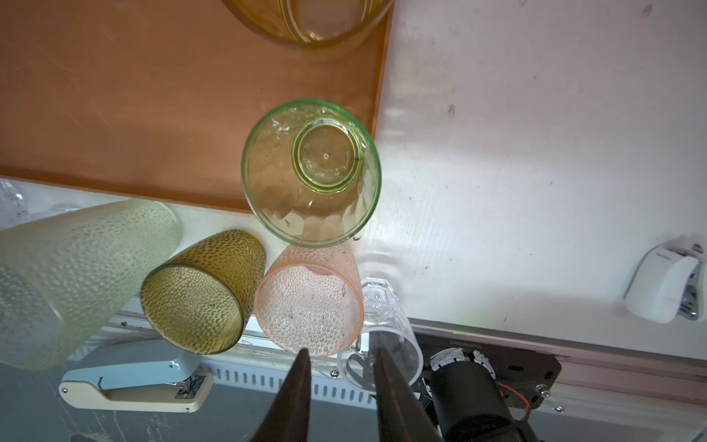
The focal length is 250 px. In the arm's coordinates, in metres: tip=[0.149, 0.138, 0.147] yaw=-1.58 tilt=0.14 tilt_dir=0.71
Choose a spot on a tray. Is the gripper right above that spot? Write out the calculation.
Tray: at (138, 88)
Spot straight below the gripper: (345, 272)
Offset right in the image ≈ -0.165 m
Offset up in the image ≈ 0.101 m
Image right, in the arm's axes = (cos(yaw), sin(yaw)) = (cos(-1.58), sin(-1.58)) = (-0.009, -1.000)
Image up, in the arm's axes = (-sin(yaw), cos(yaw)) = (1.000, -0.009)
Move = offset right × image right + offset up × image up = -0.165 × (-0.009, -1.000) + 0.101 × (1.000, -0.009) = (0.102, 0.164) m
Goal = tip + move = (0.149, 0.138) + (0.102, 0.164) = (0.251, 0.302) m
Length of the move = √(0.102² + 0.164²) = 0.193 m
Lined up (within 0.02 m)? 0.193 ≥ 0.02, so no
